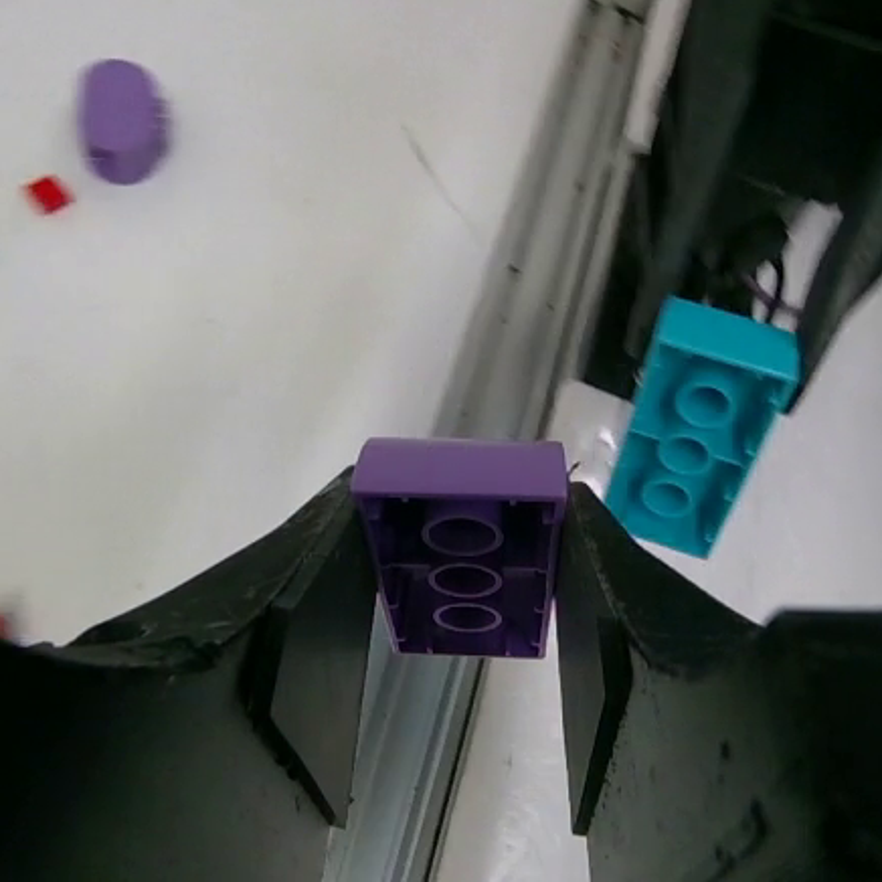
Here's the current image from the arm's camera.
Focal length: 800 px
1. Which of the lego @ (122, 108) or the small teal brick @ (721, 375) would come nearer the other if slid leftward in the camera's view?
the small teal brick
2. Starting at the purple brick @ (464, 516) in the picture, which direction, right or left, leads horizontally to the small teal brick @ (721, 375)?
right
3. If the purple brick @ (464, 516) were spun around to face directly toward the lego @ (122, 108), which side of the picture would it be facing, right or left?
left
4. With image rows numbered from the top starting at zero, is the row number of the purple brick @ (464, 516) smaller than that of the small teal brick @ (721, 375)?
no
5. Under the rule 'ignore the lego @ (122, 108) unless it is the nearer of it and the purple brick @ (464, 516) to the lens', is the lego @ (122, 108) ignored?
yes
